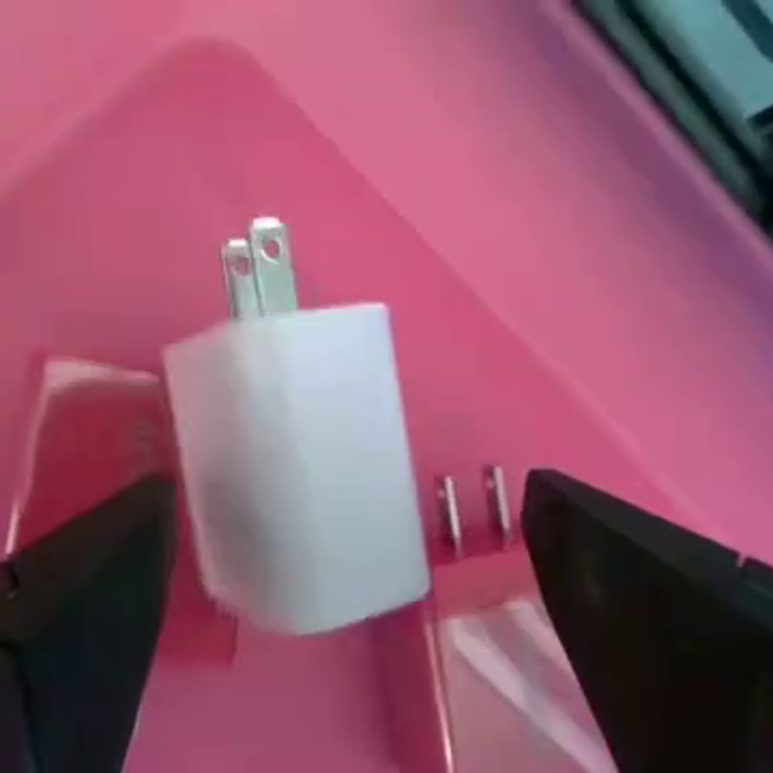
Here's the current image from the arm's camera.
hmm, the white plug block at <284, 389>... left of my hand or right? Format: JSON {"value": "left"}
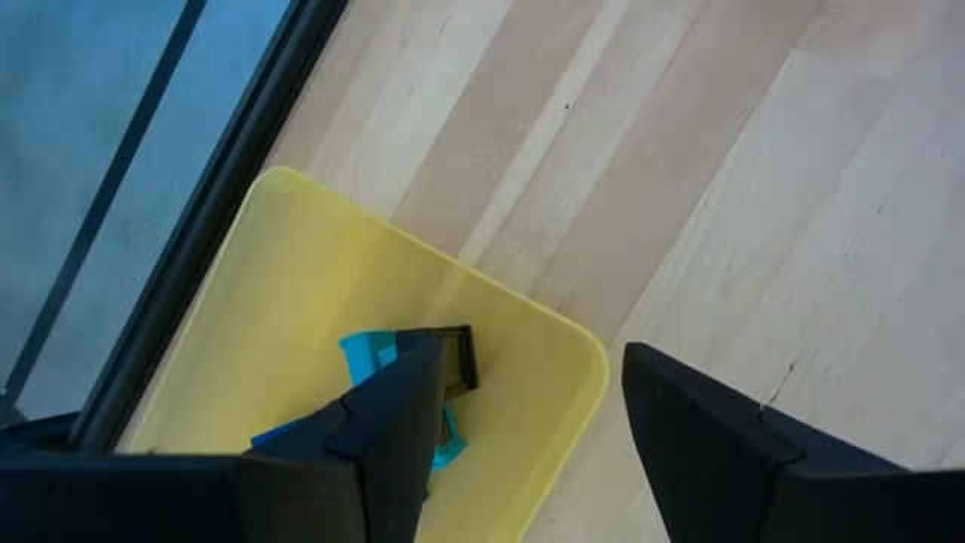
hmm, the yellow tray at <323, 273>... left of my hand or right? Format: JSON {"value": "left"}
